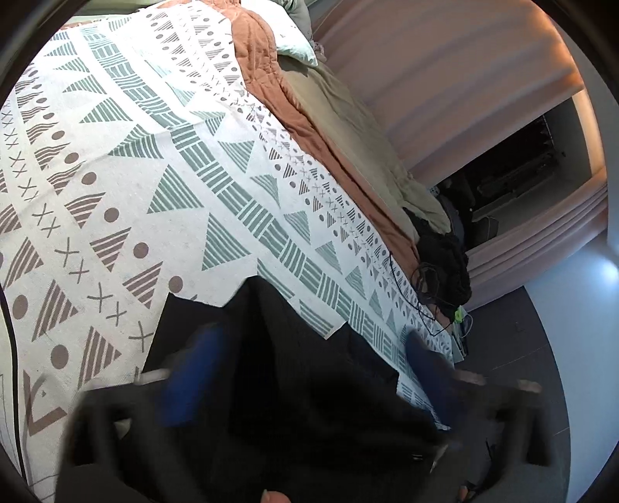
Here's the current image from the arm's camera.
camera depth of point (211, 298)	215 mm
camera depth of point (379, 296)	522 mm
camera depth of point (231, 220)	283 mm
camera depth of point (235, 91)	401 mm
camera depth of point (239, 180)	322 mm
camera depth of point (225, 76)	381 mm
